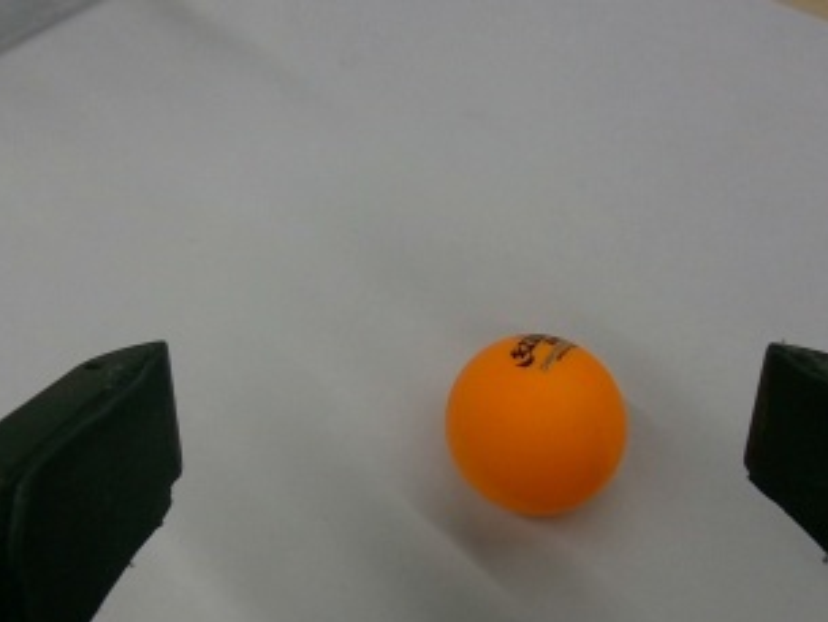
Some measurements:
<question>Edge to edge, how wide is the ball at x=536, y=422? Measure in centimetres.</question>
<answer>3.8 centimetres.</answer>
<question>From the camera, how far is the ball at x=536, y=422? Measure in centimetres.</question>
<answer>11.8 centimetres.</answer>
